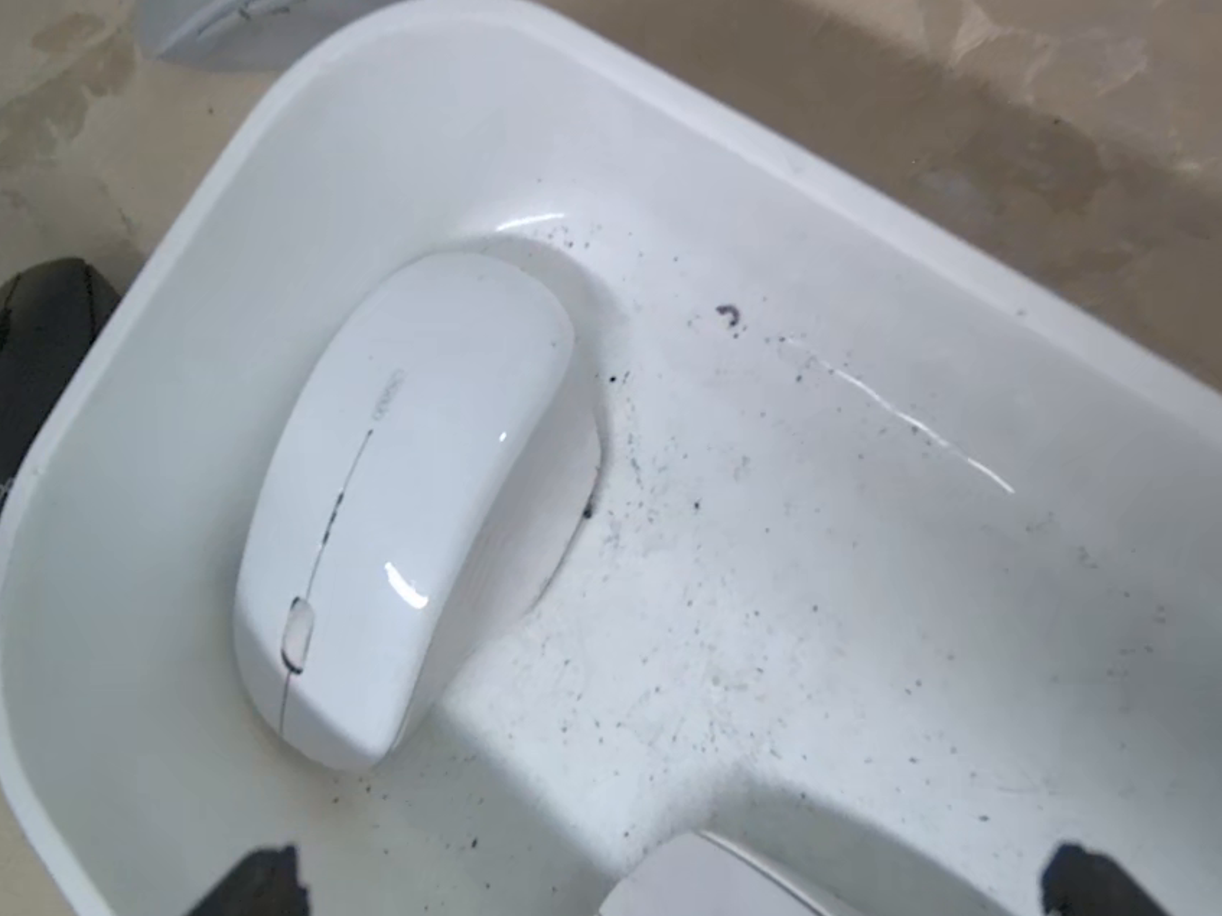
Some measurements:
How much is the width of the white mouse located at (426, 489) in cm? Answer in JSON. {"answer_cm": 6.6}
